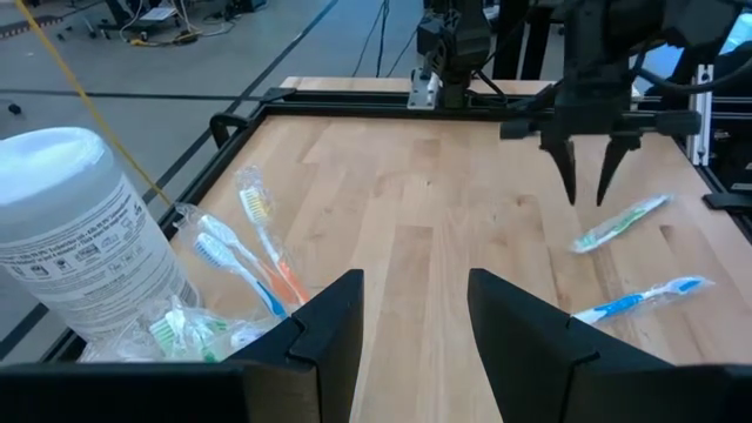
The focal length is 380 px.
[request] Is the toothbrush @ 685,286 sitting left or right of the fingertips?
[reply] Right
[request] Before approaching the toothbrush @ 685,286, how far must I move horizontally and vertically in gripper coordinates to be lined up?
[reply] Right by 0.312 m / down by 0.150 m
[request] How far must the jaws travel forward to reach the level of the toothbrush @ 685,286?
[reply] 0.253 m
